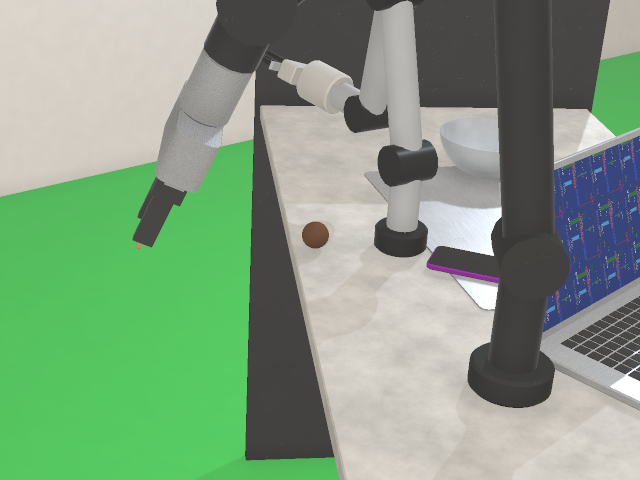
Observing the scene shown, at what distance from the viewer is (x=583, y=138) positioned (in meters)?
2.079

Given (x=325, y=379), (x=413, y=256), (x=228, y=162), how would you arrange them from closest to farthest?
(x=325, y=379) < (x=413, y=256) < (x=228, y=162)

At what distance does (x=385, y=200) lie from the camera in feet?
5.743

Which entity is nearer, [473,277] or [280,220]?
[473,277]

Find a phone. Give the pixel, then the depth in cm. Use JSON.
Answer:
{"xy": [464, 263], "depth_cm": 153.0}

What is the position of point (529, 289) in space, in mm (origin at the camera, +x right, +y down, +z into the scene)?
(228, 54, 1163)

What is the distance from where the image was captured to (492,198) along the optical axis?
5.821ft

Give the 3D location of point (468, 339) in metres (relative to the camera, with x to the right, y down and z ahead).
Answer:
(0.189, 0.126, 1.358)

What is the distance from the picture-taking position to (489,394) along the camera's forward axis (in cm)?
122.3

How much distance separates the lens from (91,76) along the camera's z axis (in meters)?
3.907

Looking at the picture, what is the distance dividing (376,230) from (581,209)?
314 millimetres

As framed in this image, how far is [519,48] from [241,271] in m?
2.412

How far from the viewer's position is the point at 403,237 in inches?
60.87

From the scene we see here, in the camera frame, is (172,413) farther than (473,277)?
Yes

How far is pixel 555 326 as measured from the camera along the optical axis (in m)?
1.361

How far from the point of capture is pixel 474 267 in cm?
152.0

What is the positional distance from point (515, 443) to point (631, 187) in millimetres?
483

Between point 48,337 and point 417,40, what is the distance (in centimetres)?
144.5
